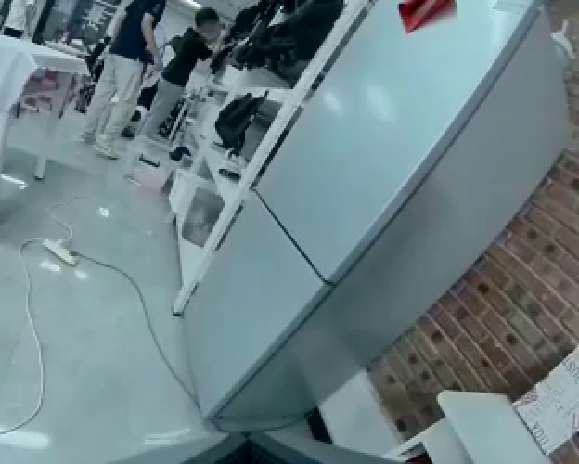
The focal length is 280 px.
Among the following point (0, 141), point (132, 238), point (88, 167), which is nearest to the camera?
point (0, 141)

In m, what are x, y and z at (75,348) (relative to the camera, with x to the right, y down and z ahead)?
(-0.728, 0.372, 0.722)

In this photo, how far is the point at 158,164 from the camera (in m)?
2.118

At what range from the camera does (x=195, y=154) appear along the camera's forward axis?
6.268 ft

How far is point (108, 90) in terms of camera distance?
222.6 cm

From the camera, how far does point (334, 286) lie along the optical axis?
25.83 inches

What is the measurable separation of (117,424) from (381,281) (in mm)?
875

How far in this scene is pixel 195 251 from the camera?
1421 millimetres

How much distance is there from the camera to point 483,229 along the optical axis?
0.801 m

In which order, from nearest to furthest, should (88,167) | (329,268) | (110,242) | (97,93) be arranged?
(329,268) < (110,242) < (88,167) < (97,93)

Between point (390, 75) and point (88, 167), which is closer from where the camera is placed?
point (390, 75)

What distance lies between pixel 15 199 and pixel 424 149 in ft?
5.960

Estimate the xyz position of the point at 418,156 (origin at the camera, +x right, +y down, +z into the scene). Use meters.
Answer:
(0.255, -0.153, 0.557)

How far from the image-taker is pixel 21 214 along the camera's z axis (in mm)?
1061

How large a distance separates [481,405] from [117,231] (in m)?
1.743

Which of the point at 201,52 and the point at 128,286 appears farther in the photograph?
the point at 201,52

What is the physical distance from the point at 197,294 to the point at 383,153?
88.0 cm

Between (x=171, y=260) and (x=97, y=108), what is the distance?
1.946 meters

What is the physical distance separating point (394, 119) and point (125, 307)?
115.2 centimetres

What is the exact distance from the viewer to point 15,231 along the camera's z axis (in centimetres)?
95.5

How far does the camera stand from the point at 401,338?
103.1 cm

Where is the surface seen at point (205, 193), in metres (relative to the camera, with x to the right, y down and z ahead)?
(-0.459, -0.222, 1.526)

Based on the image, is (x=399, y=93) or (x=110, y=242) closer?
(x=399, y=93)
